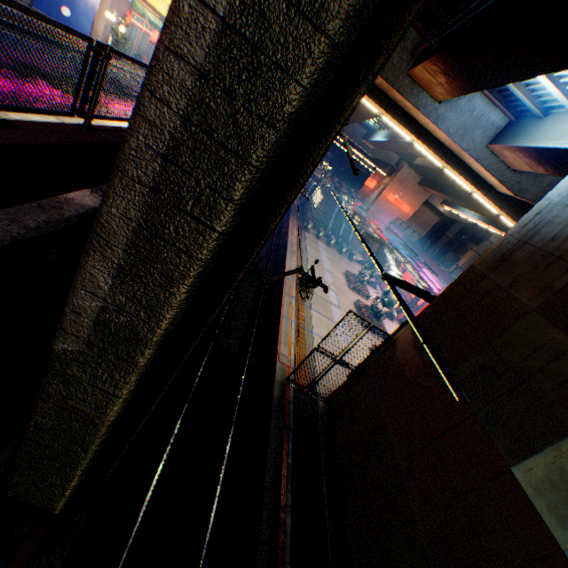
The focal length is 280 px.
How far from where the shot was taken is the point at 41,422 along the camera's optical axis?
4.73 m

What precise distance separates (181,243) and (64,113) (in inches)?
130

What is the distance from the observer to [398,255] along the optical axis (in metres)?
18.8

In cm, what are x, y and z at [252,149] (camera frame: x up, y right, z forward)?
(128, -30, 271)

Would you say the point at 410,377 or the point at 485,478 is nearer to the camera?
the point at 485,478

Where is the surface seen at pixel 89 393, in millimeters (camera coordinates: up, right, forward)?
(-1685, -2996, 4367)

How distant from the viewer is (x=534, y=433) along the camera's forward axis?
258 inches

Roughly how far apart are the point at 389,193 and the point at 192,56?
158 ft

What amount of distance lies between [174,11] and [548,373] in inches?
383

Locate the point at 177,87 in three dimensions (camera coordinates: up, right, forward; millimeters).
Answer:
(1739, -946, 2512)

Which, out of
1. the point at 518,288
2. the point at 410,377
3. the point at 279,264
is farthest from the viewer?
the point at 279,264

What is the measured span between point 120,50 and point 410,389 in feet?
86.4

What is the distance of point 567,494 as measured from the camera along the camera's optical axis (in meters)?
5.61

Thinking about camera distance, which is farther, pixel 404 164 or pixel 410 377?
pixel 404 164

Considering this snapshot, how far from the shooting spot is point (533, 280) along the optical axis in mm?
8469

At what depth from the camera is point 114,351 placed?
3.95 metres

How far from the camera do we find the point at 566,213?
28.5 feet

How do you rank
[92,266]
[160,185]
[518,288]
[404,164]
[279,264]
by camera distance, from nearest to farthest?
[160,185] < [92,266] < [518,288] < [279,264] < [404,164]

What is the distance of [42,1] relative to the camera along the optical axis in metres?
15.2

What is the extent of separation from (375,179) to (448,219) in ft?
47.1

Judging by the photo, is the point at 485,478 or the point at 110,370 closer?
the point at 110,370

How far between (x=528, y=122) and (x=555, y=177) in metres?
4.37

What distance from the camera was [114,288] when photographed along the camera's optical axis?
3490mm
